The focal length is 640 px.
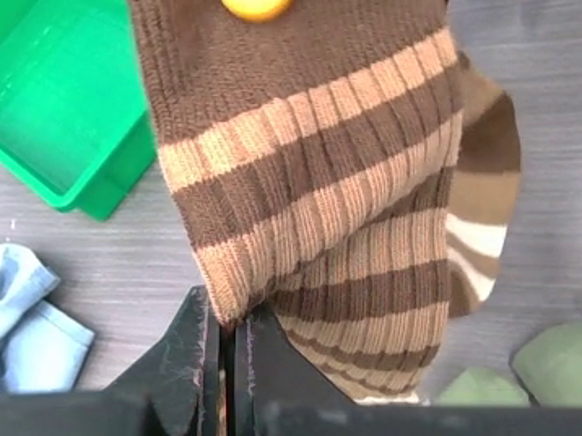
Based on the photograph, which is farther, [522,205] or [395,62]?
[522,205]

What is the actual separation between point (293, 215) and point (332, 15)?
3.4 centimetres

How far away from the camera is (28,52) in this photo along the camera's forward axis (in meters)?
0.758

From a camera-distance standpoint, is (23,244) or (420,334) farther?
(23,244)

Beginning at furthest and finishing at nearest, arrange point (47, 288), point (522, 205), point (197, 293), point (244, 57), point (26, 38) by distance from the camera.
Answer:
point (26, 38), point (47, 288), point (522, 205), point (197, 293), point (244, 57)

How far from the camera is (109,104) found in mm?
659

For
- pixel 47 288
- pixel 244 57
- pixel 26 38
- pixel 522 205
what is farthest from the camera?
pixel 26 38

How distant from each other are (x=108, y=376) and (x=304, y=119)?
1.495ft

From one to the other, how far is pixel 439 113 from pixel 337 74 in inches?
1.01

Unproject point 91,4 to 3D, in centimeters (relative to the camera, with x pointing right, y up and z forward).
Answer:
(-24.0, 25.8, 75.4)

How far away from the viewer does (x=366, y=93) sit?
0.111 meters

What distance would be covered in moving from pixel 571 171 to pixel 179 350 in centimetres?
41.7

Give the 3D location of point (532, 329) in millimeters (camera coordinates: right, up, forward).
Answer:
(154, -71, 416)

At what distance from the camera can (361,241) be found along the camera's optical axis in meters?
0.132

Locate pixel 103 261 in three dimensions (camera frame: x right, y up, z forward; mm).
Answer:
(-171, -39, 567)

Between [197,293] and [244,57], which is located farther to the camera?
[197,293]

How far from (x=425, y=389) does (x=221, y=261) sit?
0.347 m

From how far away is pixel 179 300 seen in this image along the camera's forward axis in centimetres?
51.9

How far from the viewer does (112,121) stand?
2.115 ft

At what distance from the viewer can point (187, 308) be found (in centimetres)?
12.6

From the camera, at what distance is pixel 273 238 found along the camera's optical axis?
109 millimetres

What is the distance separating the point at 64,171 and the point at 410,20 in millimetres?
582

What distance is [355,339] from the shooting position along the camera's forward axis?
0.144 m
